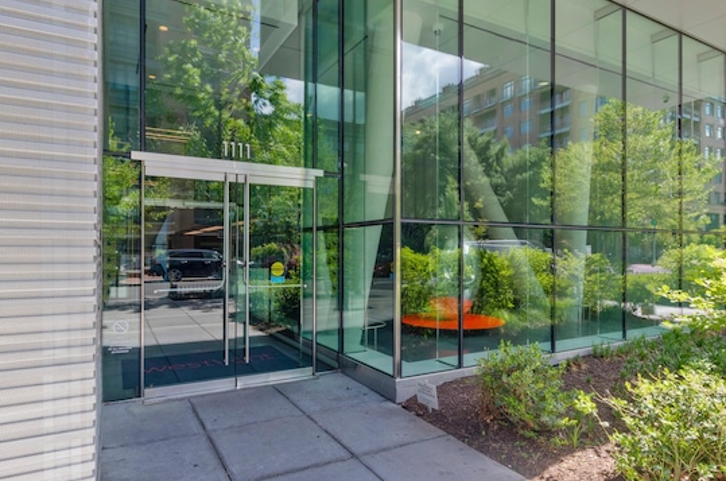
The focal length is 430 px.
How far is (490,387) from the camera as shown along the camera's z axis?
13.4ft

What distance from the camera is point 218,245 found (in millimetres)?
5467

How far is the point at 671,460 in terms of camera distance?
2747 millimetres

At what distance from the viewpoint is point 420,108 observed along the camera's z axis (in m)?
5.40

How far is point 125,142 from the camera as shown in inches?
191

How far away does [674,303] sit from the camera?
27.4ft

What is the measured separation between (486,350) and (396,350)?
4.78ft

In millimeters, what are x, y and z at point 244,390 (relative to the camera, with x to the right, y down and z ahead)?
(-1465, 1852, 5291)

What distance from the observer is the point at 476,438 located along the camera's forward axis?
12.8 feet

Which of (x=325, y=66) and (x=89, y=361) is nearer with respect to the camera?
(x=89, y=361)

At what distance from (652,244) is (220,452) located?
314 inches

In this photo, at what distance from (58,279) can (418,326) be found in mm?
3860

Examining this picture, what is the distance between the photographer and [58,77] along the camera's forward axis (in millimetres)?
2292

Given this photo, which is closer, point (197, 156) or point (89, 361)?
point (89, 361)

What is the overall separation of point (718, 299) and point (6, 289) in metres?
5.39

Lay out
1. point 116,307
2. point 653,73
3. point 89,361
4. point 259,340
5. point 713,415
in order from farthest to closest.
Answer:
point 653,73 → point 259,340 → point 116,307 → point 713,415 → point 89,361

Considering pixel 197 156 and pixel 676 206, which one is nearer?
pixel 197 156

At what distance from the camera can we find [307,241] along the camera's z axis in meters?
6.41

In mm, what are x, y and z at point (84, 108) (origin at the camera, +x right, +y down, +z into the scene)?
(-1503, -708, 2358)

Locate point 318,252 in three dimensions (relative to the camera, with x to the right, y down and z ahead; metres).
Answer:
(-0.66, 0.19, 6.43)

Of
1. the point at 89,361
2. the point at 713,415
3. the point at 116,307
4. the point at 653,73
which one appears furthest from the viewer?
the point at 653,73

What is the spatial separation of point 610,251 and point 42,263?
25.3 ft

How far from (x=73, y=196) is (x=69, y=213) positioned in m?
0.10
